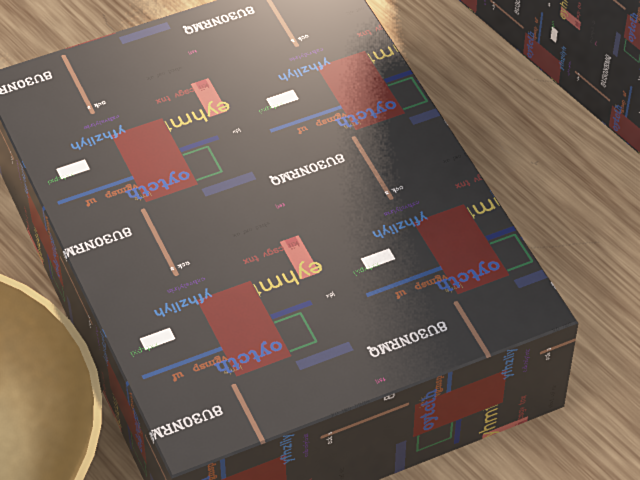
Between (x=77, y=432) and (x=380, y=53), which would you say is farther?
(x=380, y=53)

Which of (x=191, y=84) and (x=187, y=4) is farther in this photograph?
(x=187, y=4)

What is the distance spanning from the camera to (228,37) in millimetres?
849

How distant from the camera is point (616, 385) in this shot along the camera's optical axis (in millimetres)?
810

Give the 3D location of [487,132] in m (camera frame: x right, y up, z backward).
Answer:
(0.074, 0.048, -0.894)

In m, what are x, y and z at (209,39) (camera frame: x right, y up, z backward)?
(-0.046, 0.084, -0.849)

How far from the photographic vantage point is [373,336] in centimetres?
75.4

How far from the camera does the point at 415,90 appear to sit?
2.725ft

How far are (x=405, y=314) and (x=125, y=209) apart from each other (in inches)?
4.71

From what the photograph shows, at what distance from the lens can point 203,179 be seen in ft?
2.63

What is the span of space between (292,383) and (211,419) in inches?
1.30

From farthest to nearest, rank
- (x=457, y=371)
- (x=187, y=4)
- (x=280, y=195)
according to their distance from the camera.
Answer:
(x=187, y=4) → (x=280, y=195) → (x=457, y=371)

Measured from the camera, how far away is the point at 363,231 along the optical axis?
2.575ft

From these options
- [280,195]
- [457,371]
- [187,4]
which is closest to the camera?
[457,371]

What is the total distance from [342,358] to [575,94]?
0.712 ft

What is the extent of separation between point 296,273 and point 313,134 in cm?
7.1

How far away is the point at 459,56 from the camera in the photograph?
0.92m

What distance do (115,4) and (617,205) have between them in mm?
254

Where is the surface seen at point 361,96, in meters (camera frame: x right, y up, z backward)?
(0.017, 0.059, -0.829)

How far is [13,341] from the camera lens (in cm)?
79.2

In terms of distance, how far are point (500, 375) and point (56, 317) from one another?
0.17 meters

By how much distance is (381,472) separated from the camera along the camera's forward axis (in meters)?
0.78
